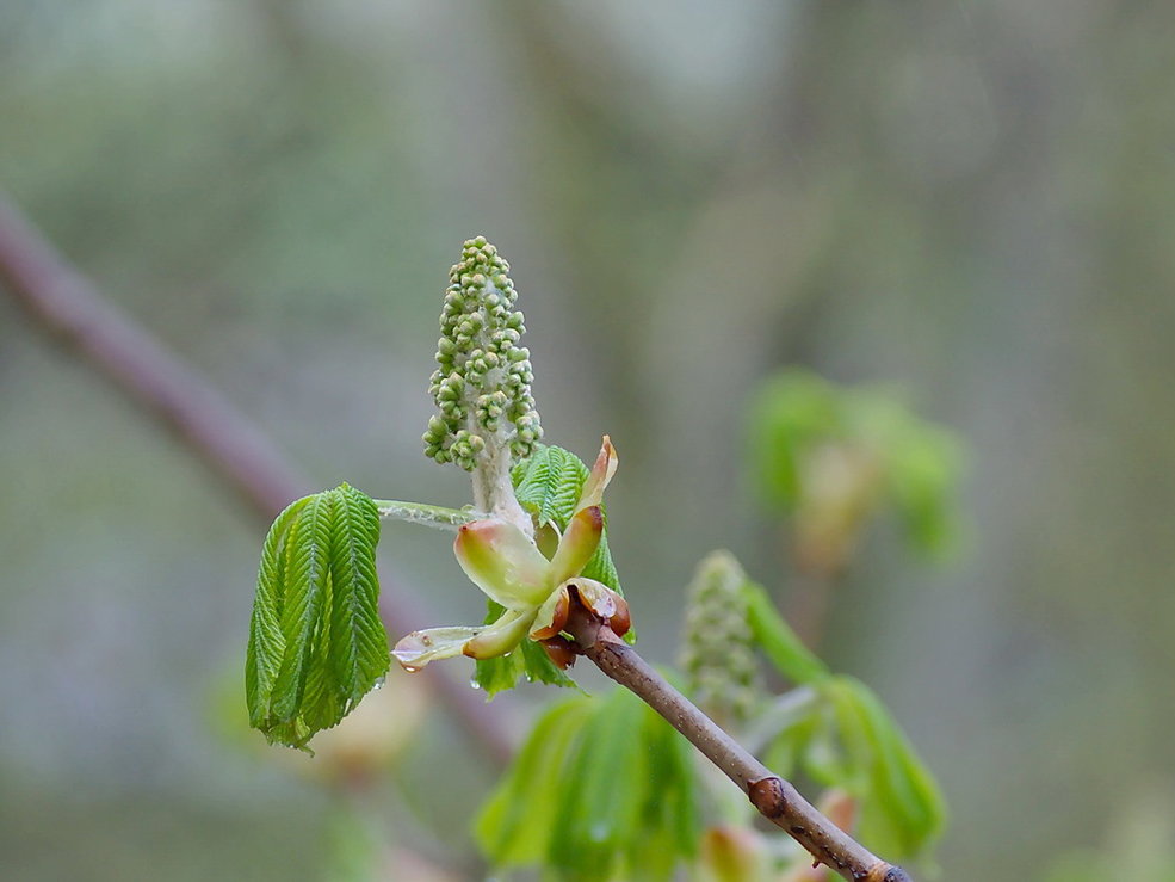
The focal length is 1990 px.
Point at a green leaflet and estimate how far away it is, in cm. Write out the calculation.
Location: (316, 616)
Endpoints: (294, 745), (336, 487)
Size in the image = √((336 − 294)² + (745 − 487)²) = 261 px
True size ≈ 4.9 cm
Distance = focal length × true size ÷ size in the image = 1990 × 4.9 ÷ 261 = 37.4 cm
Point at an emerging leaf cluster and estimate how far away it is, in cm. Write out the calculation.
Location: (846, 742)
Endpoints: (743, 593), (923, 847)
Size in the image = √((923 − 743)² + (847 − 593)²) = 311 px
True size ≈ 7.7 cm
Distance = focal length × true size ÷ size in the image = 1990 × 7.7 ÷ 311 = 49.3 cm
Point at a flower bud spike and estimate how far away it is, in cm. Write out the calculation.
Location: (481, 378)
Endpoints: (478, 238), (487, 510)
Size in the image = √((487 − 478)² + (510 − 238)²) = 272 px
True size ≈ 5.2 cm
Distance = focal length × true size ÷ size in the image = 1990 × 5.2 ÷ 272 = 38.0 cm
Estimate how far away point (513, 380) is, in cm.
37.9
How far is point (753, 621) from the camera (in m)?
0.496
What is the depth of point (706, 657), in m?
0.498
